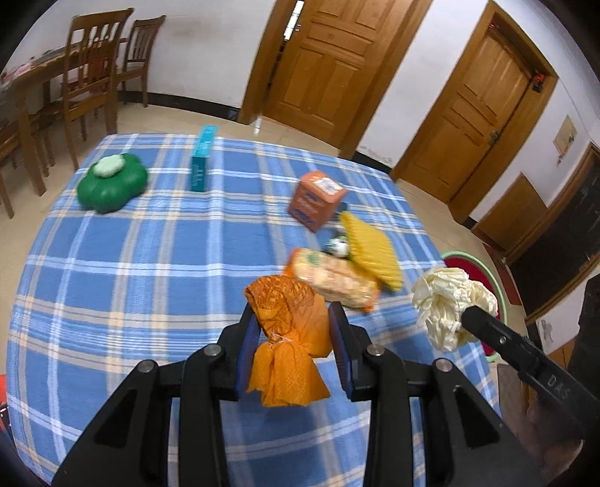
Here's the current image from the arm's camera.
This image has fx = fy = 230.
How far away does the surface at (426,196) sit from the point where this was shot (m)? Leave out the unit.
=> 1.964
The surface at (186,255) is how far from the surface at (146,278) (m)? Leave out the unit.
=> 0.044
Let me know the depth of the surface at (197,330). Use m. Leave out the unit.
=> 0.157
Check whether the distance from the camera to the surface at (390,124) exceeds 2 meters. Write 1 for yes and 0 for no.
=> 0
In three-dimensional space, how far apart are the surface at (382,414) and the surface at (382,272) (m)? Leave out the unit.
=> 0.182
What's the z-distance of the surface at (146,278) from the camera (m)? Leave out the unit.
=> 0.166
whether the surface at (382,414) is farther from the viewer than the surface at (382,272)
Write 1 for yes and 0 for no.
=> 0
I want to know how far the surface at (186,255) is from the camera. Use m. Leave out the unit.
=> 0.193
